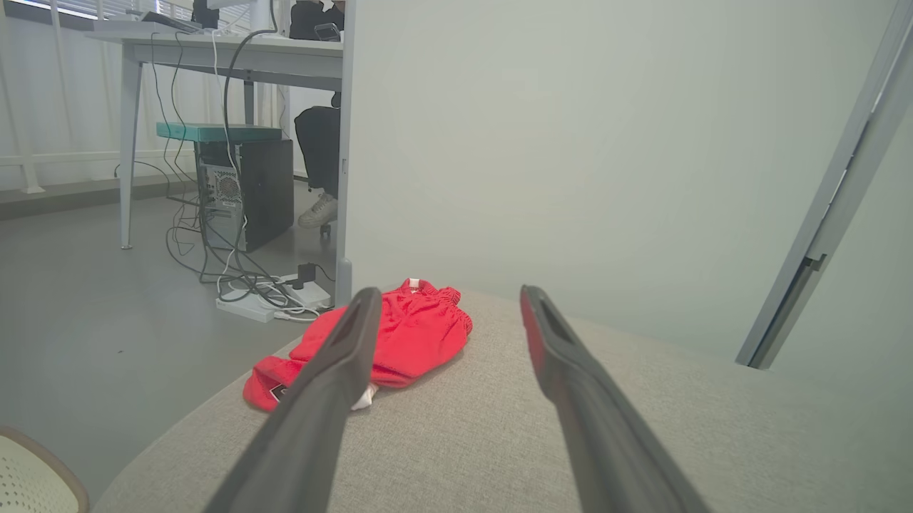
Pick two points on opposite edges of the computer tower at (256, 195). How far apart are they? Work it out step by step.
True size ≈ 42.0 cm
Opposite edges: (200, 198), (292, 194)
Size in pixels = √((292 - 200)² + (198 - 194)²) = 92 px
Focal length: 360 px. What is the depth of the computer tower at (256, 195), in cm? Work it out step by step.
Distance = focal length · true size / size in pixels = 360 · 42.0 / 92 = 164.3 cm
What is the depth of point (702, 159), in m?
0.665
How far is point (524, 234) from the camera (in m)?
0.816
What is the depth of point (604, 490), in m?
0.056
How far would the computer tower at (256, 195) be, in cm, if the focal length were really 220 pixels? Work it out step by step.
Distance = focal length · true size / size in pixels = 220 · 42.0 / 92 = 100.4 cm
